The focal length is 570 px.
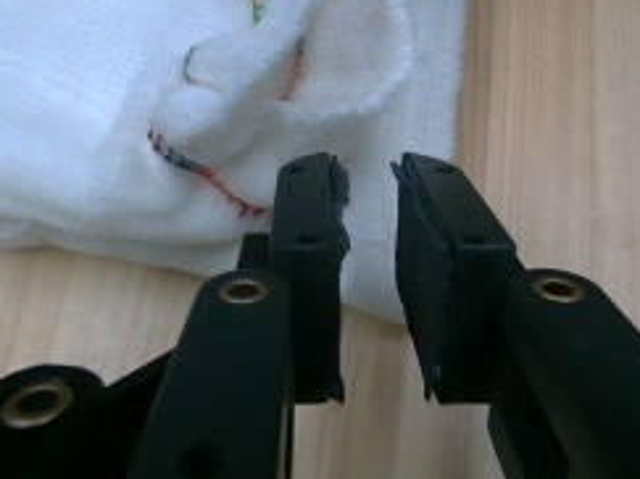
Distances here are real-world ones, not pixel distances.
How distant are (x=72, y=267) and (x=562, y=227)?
0.396ft

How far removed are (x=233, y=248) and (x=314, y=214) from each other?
4.6cm

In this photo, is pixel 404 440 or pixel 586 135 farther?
pixel 586 135

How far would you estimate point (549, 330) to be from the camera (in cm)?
6.4

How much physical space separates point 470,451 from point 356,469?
0.078 feet

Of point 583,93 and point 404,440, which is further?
point 583,93

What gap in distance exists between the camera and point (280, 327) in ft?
0.21

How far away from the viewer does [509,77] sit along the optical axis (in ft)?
0.49

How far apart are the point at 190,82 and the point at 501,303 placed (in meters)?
0.07

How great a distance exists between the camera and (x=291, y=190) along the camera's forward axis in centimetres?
8.7

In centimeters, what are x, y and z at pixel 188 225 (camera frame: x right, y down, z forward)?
(-2.8, -0.3, 12.2)

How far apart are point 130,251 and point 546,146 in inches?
4.18

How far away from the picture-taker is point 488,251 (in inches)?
2.82

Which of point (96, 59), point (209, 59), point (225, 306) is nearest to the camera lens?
point (225, 306)

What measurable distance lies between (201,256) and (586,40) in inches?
4.61

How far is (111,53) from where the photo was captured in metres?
0.13

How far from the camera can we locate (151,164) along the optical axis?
11.7 centimetres

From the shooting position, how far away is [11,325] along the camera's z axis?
14.1cm

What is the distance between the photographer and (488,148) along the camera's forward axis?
14.4 cm

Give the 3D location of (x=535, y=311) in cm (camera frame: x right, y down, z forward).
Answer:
(2.5, 0.8, 6.7)

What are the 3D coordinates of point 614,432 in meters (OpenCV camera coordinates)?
(0.026, 0.017, 0.051)

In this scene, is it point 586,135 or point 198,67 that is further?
point 586,135

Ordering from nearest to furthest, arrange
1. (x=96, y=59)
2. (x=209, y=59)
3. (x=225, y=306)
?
(x=225, y=306) → (x=209, y=59) → (x=96, y=59)
